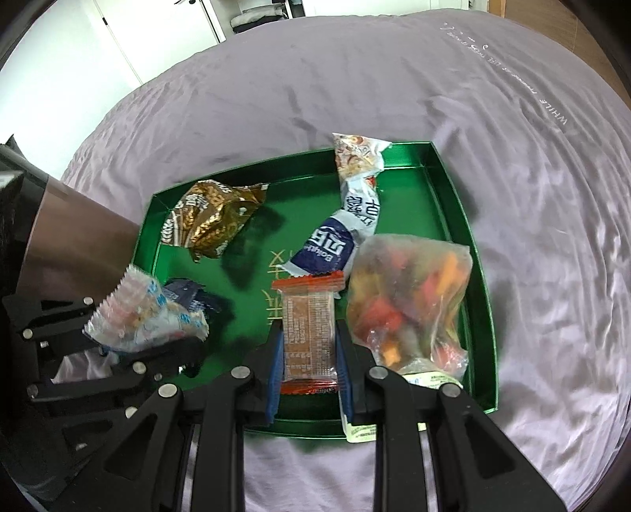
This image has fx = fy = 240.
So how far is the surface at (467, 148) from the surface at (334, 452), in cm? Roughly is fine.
27
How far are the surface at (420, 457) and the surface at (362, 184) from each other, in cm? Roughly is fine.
15
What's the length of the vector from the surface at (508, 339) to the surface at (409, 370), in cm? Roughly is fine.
10
